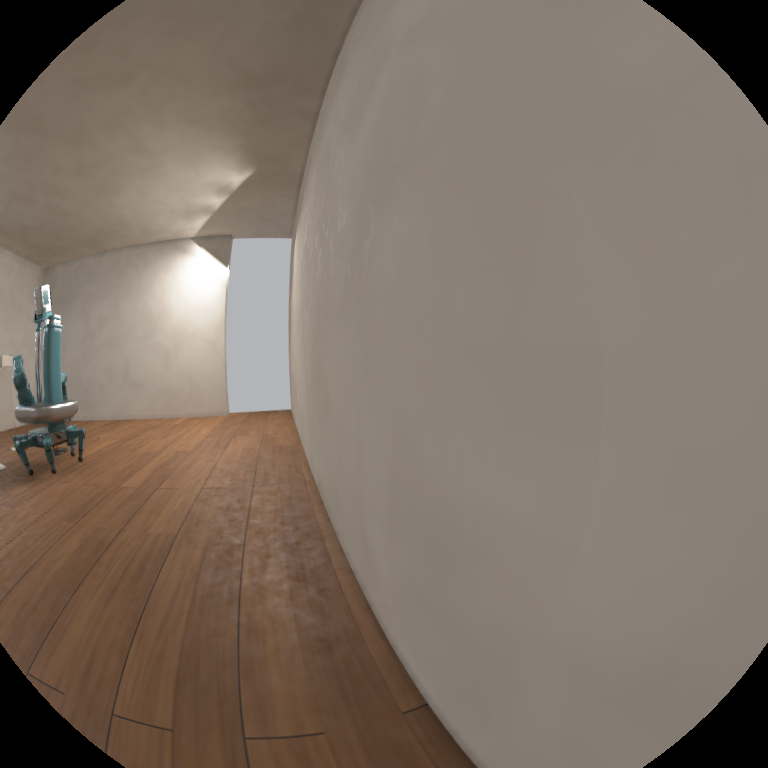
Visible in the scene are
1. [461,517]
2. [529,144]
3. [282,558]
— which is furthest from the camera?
[282,558]

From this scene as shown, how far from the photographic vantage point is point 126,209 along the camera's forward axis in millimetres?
1756

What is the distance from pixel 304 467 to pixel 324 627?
1153 millimetres

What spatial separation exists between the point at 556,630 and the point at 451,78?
483mm

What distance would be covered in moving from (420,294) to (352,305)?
0.264 m

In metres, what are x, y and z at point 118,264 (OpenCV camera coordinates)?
(-3.899, -1.755, 2.488)

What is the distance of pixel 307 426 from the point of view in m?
1.498

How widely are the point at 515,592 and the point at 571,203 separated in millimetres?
255

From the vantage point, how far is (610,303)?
9.7 cm

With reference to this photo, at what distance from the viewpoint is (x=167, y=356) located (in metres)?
2.952

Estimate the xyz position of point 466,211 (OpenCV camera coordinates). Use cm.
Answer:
(6.6, -13.9, 18.8)

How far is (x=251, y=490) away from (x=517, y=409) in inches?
53.80

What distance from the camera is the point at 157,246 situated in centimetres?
272.7

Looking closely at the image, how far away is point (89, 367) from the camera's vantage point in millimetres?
2420

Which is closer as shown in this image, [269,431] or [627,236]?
[627,236]

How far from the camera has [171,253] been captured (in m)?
2.834

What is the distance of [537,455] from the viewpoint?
14.6 centimetres

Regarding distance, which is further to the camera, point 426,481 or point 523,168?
point 426,481

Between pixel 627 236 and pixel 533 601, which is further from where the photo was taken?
pixel 533 601

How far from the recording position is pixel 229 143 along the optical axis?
4.820 ft

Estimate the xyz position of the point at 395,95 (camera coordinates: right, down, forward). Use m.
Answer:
(0.018, -0.455, 0.270)

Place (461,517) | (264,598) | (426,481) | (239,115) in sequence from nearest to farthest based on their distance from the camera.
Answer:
1. (461,517)
2. (426,481)
3. (264,598)
4. (239,115)

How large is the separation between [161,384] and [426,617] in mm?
4069
